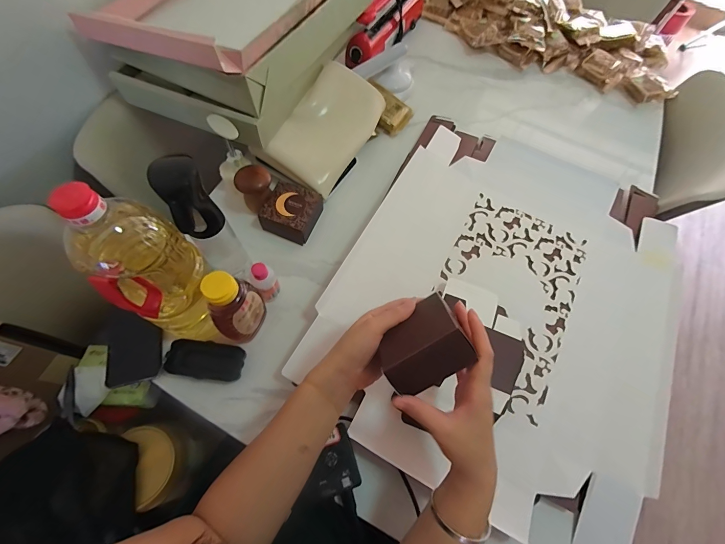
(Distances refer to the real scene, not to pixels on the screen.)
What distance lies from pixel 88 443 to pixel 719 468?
179.2 centimetres

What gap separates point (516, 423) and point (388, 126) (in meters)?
0.61

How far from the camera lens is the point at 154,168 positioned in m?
0.36

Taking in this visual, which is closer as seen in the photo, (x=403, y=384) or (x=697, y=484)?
(x=403, y=384)

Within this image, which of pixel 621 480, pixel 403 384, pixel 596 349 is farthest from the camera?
pixel 596 349

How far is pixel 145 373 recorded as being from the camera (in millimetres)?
507

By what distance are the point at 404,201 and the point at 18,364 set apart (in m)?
0.67

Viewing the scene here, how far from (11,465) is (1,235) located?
0.35 meters

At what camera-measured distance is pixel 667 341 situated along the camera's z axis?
1.689 feet

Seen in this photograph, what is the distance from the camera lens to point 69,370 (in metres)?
0.57

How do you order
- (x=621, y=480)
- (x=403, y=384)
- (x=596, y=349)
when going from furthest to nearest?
(x=596, y=349), (x=621, y=480), (x=403, y=384)

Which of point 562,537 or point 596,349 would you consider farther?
point 596,349

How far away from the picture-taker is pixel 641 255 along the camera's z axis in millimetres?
596

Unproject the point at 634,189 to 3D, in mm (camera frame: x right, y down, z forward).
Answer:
(546, -165, 667)

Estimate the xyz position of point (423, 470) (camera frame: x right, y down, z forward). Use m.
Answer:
(0.078, 0.256, 0.429)

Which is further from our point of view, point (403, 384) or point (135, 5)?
point (135, 5)

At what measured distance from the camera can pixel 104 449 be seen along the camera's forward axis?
21.12 inches

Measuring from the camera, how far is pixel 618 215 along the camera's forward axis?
25.10 inches

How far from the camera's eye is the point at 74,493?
1.701 ft

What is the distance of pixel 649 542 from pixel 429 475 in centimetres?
117.8

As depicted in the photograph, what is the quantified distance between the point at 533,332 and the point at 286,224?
0.44 m

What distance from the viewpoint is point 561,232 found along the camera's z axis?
618 mm

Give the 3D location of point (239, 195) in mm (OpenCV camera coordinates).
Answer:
(-239, -149, 644)
